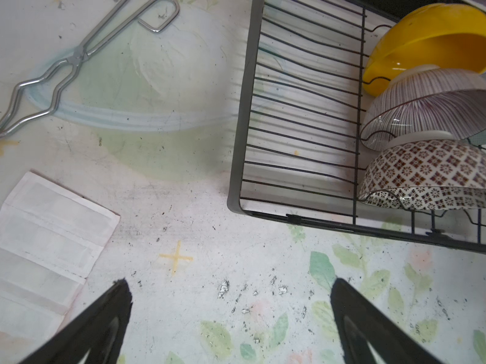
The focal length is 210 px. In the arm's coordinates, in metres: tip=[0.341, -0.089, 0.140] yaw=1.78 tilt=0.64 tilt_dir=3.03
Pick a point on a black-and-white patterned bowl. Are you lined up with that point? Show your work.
Black-and-white patterned bowl: at (434, 170)
Going straight down, the gripper lands at: (203, 245)
Error right in the image ~ 0.186 m
Error up in the image ~ 0.065 m
Image right, in the arm's axes = (cos(yaw), sin(yaw)) = (cos(1.78), sin(1.78)) = (-0.208, 0.978)
Image up, in the arm's axes = (-sin(yaw), cos(yaw)) = (-0.978, -0.208)
Move = error right * image right + error up * image up = 0.186 * (-0.208, 0.978) + 0.065 * (-0.978, -0.208) = (-0.102, 0.168) m
Target = tip + move = (0.341, -0.089) + (-0.102, 0.168) = (0.239, 0.079) m
Length of the move = sqrt((-0.102)**2 + 0.168**2) = 0.197 m
Lined up (within 0.02 m)? 0.197 >= 0.02, so no
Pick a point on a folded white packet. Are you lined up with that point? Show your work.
Folded white packet: at (29, 246)
Going straight down, the gripper lands at: (203, 245)
Error right in the image ~ -0.152 m
Error up in the image ~ 0.006 m
Image right, in the arm's axes = (cos(yaw), sin(yaw)) = (cos(1.78), sin(1.78)) = (-0.208, 0.978)
Image up, in the arm's axes = (-sin(yaw), cos(yaw)) = (-0.978, -0.208)
Move = error right * image right + error up * image up = -0.152 * (-0.208, 0.978) + 0.006 * (-0.978, -0.208) = (0.026, -0.150) m
Target = tip + move = (0.341, -0.089) + (0.026, -0.150) = (0.367, -0.239) m
Length of the move = sqrt(0.026**2 + (-0.150)**2) = 0.152 m
Lined up (within 0.02 m)? 0.152 >= 0.02, so no
